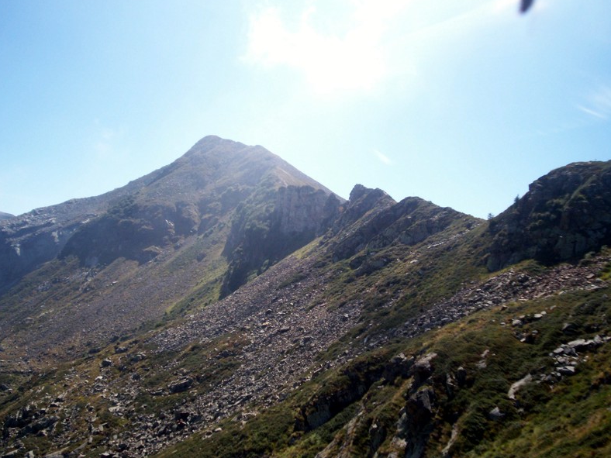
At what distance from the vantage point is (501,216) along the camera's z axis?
7037 centimetres

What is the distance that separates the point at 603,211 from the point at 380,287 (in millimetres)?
36504

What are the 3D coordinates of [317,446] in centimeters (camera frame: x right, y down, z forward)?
(117, 2118, 3654)

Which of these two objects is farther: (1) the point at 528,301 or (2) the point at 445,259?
(2) the point at 445,259

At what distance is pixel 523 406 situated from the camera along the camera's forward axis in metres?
26.7

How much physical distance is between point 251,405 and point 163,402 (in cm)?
1692

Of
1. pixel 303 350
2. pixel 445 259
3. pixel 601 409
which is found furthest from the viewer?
pixel 445 259

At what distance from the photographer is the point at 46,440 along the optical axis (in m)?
52.1

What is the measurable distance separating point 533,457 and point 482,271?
1664 inches

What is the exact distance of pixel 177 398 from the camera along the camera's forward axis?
189ft

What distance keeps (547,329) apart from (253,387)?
126 feet

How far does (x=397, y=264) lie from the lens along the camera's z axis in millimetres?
79751

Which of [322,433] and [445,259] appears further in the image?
[445,259]

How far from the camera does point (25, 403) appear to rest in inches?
2432

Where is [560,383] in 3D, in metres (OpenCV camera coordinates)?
(18.23, 11.08, 26.83)

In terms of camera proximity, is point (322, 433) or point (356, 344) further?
point (356, 344)

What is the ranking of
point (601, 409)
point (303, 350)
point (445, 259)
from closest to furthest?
point (601, 409), point (303, 350), point (445, 259)

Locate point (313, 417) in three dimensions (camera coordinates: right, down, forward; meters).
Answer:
(0.89, 20.61, 41.10)

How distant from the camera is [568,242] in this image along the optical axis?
177ft

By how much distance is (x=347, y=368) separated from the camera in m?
45.6

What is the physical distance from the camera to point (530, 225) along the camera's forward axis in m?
61.3

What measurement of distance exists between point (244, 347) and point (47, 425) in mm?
30880

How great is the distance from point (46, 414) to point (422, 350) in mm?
57251
